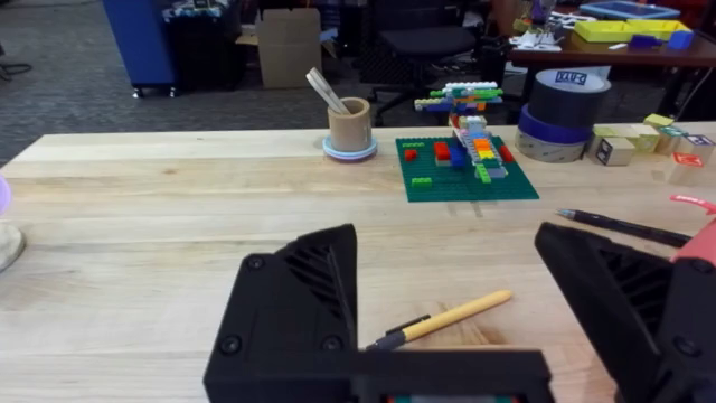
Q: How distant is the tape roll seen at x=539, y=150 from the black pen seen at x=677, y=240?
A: 19.7 cm
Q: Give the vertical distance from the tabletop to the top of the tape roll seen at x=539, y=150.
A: 2.3 cm
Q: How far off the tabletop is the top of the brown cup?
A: 6.9 cm
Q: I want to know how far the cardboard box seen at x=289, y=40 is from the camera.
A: 300.8 cm
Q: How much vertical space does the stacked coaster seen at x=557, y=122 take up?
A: 9.8 cm
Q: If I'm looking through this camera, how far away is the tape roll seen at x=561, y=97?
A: 52.5 cm
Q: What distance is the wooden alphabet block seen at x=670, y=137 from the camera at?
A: 56.5 cm
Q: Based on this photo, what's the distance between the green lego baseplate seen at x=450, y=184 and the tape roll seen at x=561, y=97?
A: 18.2 cm
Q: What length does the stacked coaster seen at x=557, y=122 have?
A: 14.1 cm
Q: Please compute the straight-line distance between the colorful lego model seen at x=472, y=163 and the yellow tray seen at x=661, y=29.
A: 133.2 cm
